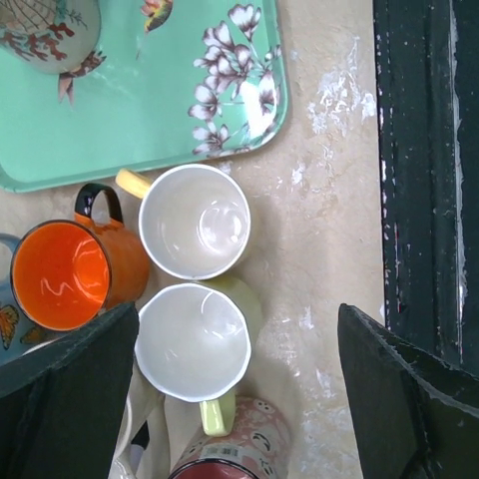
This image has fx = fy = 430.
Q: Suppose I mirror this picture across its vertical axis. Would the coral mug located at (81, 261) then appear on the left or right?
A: Right
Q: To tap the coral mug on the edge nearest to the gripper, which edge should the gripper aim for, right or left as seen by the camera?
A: Right
